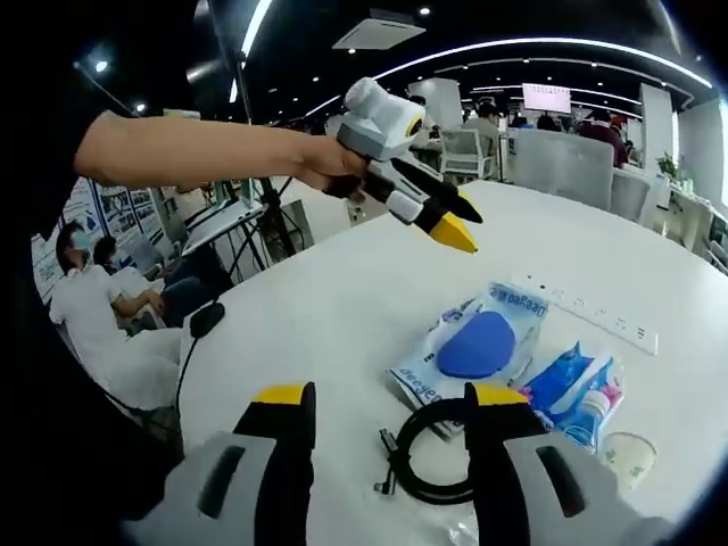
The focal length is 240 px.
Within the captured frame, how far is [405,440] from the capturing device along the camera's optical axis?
19.3cm

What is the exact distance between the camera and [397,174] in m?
0.220

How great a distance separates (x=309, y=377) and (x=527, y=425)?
286 mm

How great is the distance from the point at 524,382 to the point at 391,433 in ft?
0.513

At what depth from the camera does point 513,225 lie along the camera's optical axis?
0.546 metres

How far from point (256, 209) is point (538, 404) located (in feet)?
2.323

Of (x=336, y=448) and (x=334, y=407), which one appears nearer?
(x=336, y=448)

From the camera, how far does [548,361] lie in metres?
0.235

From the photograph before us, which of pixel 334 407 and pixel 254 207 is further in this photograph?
pixel 254 207

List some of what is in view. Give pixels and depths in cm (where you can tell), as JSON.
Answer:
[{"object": "power strip", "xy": [592, 315]}, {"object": "blue-pad packet", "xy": [484, 344], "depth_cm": 26.9}, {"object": "cable coil", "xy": [430, 455]}, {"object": "blue pack", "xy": [577, 385], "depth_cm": 15.9}, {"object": "paper cup", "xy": [628, 454]}]

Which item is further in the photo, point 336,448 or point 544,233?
point 544,233

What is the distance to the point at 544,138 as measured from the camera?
0.713m

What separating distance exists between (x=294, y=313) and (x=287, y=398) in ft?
1.138

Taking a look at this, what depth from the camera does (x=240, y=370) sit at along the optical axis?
310 mm

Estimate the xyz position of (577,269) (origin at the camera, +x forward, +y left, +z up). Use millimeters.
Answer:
(359, -382, 18)

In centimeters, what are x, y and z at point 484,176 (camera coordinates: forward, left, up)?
(206.2, -99.2, 99.0)

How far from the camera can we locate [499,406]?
0.236 ft

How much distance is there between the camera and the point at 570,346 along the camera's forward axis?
24.0cm
